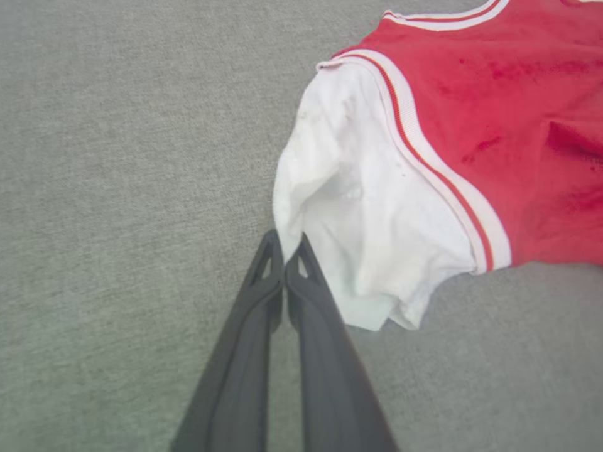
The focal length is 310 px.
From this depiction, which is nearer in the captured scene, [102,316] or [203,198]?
[102,316]

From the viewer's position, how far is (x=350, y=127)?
14.7 centimetres

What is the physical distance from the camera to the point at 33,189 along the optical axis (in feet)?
0.464

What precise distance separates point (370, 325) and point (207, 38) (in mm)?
199

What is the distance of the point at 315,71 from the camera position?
191 millimetres

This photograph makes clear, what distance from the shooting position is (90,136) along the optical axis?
15.5 centimetres

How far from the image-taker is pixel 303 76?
0.188 meters

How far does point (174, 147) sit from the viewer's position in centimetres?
15.8

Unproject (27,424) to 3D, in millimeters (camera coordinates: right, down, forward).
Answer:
(-104, 75, 110)

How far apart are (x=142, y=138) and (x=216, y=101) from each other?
4.5cm

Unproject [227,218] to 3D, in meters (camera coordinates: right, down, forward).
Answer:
(-0.036, -0.004, 0.147)

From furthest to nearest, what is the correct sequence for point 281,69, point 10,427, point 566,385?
point 281,69, point 566,385, point 10,427

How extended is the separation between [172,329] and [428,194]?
13.1cm

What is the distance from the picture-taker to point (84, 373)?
11.8 cm

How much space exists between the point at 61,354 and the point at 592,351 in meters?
0.249

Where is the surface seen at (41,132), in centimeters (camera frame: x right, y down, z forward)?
(-13.7, -4.9, 15.3)

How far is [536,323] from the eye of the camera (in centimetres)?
15.3

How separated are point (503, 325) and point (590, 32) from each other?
0.870 ft

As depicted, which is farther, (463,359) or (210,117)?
(210,117)

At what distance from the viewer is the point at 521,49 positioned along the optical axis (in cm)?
20.2

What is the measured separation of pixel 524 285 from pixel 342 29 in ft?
0.650

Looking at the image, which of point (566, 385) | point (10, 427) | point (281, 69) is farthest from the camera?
point (281, 69)

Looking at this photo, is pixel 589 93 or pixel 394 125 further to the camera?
pixel 589 93
